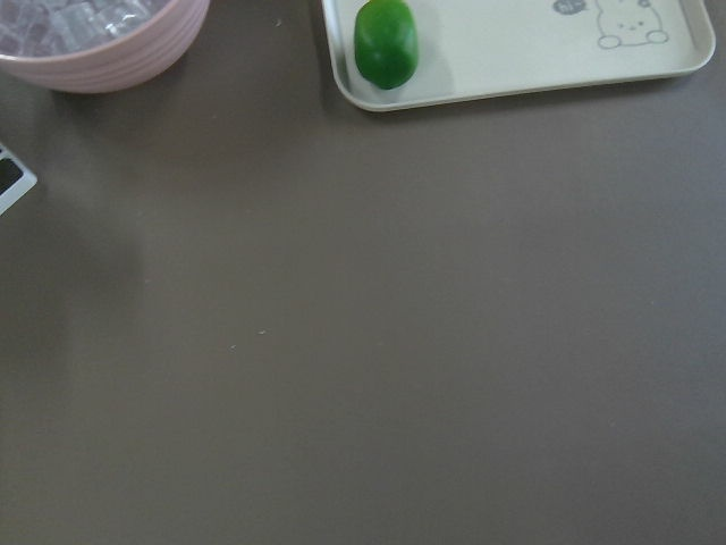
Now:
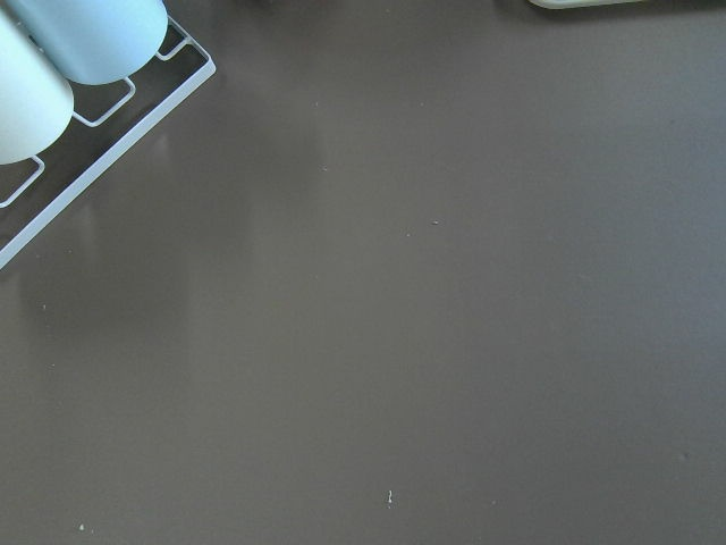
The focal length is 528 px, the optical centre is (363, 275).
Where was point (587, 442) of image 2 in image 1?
out of view
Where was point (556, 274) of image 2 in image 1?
[384, 384]
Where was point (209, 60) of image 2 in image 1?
[26, 174]
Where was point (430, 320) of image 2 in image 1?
[251, 440]
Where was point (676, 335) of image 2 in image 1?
[508, 444]
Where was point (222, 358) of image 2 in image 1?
[28, 491]
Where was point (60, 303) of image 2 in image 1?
out of view
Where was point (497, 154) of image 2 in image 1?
[324, 261]
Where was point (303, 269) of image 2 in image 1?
[118, 391]
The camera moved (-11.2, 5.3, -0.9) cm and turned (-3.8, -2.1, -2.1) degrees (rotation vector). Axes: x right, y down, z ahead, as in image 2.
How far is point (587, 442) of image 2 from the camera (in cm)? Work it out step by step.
Match in image 1: out of view, so can't triangulate
Depth ≈ 35.9 cm
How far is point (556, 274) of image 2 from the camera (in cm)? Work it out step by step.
Match in image 1: (384, 384)
Lens distortion: small
Without the rotation = (384, 384) rotated by (3.8, 2.1, 2.1) degrees = (400, 349)
Shift in x = 400 - 556 = -156 px
Pixels from centre = 400 - 363 = 37 px
Depth = (focal length · move right - pixels from centre · move ahead) / shift = (528 · (-11.2) - 37 · (-0.9)) / (-156) = (-5913.6 - (-33.3)) / (-156) = -5880.3 / (-156) = 37.7 cm
